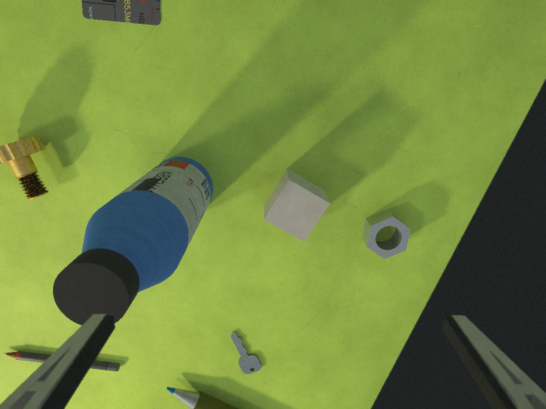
sensor-to-key at pixel 245,357 distance:
13.8 inches.
viewer distance to the bolt at pixel 25,164:
10.6 inches.
nearer the camera, the surface at 456,390 or the bottle at pixel 135,240:
The bottle at pixel 135,240.
shallower of the pen at pixel 43,357 and the surface at 517,114:
The surface at 517,114.
the cube at pixel 295,205 camera depth:
10.6 inches.
